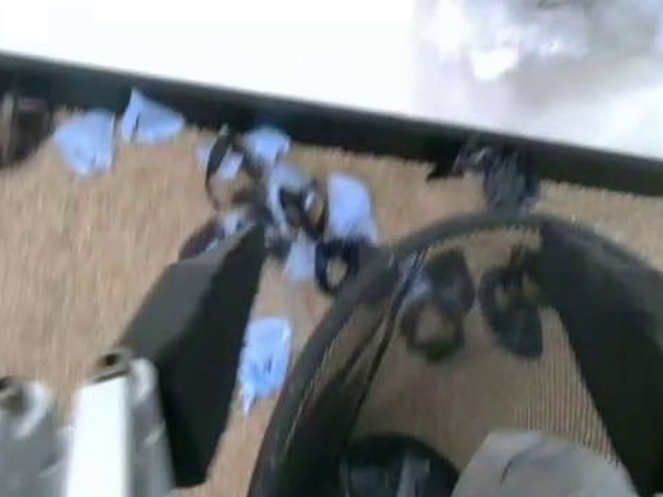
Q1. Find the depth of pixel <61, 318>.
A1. 42.2 cm.

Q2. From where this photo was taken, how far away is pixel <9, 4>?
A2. 41.4 cm.

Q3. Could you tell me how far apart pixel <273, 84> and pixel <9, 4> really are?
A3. 22.7 cm.

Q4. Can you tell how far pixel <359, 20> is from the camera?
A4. 41.0 cm.

